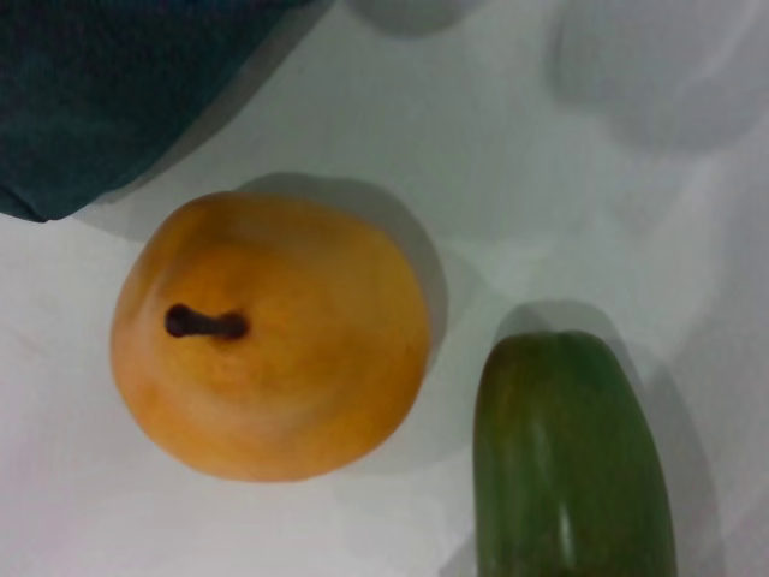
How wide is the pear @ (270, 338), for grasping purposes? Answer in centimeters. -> 7.8 cm
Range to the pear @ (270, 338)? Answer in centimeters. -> 14.5 cm
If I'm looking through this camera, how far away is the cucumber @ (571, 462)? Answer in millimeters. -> 164 mm
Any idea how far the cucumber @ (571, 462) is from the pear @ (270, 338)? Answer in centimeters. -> 7.3 cm
